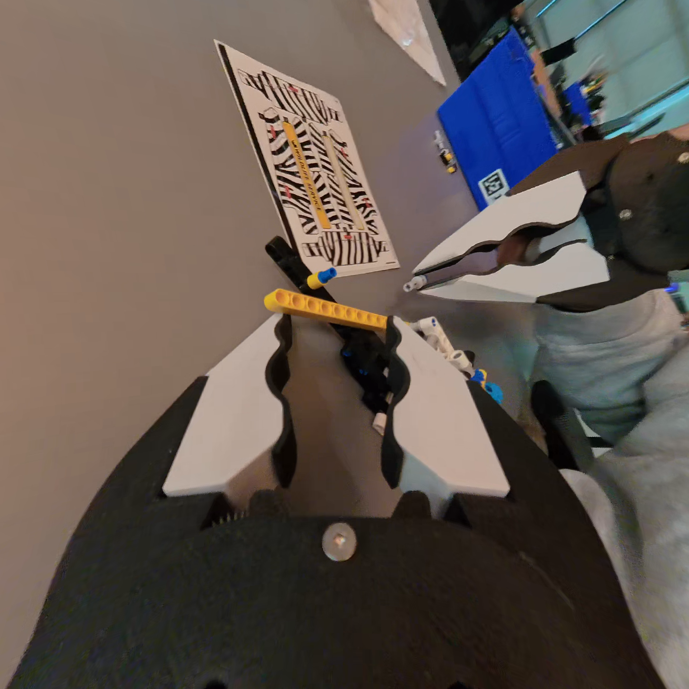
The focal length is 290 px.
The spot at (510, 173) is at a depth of 38 cm.
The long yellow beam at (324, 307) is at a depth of 14 cm.
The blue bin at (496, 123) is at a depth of 37 cm.
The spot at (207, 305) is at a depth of 13 cm.
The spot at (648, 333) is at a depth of 27 cm.
